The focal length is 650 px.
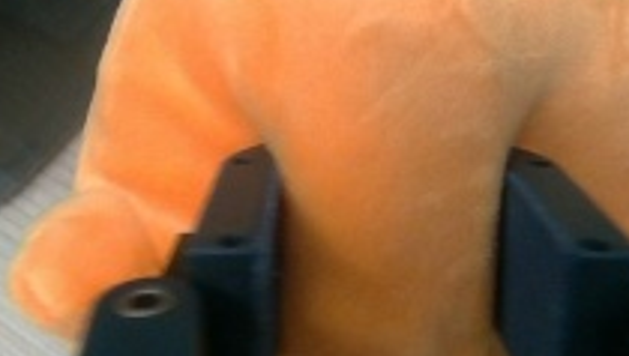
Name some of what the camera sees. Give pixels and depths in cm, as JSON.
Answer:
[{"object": "plush toy", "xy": [405, 79], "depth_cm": 8.6}]

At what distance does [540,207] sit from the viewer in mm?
80

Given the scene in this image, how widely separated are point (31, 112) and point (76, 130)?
0.02 m

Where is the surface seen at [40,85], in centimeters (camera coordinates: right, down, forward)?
(-10.0, -3.4, 23.8)

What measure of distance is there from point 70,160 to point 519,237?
179 mm

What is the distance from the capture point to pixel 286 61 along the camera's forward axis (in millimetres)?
90

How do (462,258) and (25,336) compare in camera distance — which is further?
(25,336)

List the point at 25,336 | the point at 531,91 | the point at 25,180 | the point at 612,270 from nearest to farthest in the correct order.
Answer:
the point at 612,270 < the point at 531,91 < the point at 25,336 < the point at 25,180

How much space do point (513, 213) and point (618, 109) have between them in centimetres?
3.1

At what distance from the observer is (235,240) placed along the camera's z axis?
75mm

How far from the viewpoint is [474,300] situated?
8.9 centimetres

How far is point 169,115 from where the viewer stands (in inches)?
4.14

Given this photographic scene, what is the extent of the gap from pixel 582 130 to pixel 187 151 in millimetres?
63

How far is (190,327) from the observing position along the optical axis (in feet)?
0.21

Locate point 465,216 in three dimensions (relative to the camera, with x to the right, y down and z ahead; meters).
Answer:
(0.020, 0.005, 0.088)

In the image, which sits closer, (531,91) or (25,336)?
(531,91)

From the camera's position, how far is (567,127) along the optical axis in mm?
100

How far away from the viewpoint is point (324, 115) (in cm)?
8.7
